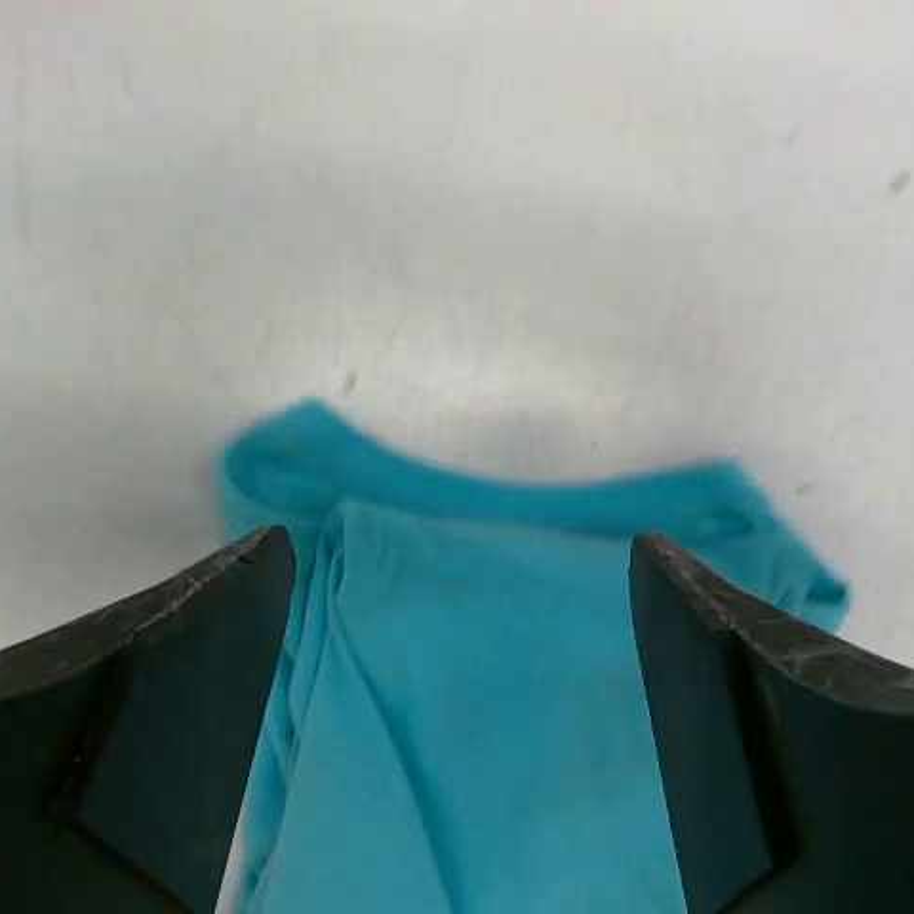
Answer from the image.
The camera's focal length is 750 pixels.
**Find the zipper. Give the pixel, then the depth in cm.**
not in view

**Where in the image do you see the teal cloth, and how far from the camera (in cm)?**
(482, 724), 25.8 centimetres

